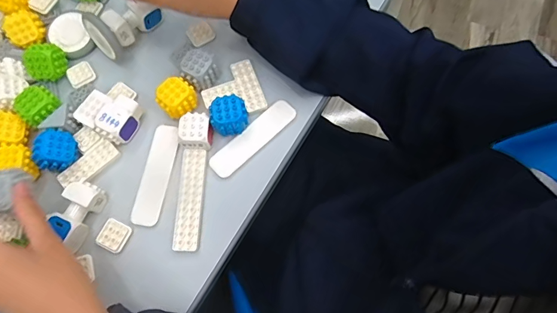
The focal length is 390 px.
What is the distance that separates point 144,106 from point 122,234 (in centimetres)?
14.2

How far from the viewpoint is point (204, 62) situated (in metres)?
0.417

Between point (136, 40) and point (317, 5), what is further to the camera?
point (136, 40)

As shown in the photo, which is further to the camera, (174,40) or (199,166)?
(174,40)

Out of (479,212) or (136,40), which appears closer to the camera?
(479,212)

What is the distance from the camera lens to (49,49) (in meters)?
0.424

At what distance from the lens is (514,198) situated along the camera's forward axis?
0.279m

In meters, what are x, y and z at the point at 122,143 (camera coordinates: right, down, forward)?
(-0.165, -0.014, 0.418)

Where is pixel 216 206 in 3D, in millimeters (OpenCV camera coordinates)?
(-62, 50, 394)

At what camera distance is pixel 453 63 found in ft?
1.231

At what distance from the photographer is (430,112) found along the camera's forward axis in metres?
0.378

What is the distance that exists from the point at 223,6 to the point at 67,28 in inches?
7.91

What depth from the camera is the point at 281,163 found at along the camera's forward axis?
41.7 cm

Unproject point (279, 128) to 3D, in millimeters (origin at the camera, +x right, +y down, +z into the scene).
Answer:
(2, -30, 425)

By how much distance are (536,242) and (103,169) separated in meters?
0.380

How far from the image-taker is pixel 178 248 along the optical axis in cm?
37.8

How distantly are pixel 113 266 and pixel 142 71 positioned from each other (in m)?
0.219

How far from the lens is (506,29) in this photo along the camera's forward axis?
1330 mm

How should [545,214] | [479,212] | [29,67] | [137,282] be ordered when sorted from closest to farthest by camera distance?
[545,214] < [479,212] < [137,282] < [29,67]

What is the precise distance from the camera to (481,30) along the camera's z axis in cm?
126.5

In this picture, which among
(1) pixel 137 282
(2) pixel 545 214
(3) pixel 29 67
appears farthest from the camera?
(3) pixel 29 67

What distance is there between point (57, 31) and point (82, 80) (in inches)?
2.72

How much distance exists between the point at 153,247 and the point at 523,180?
32.1cm
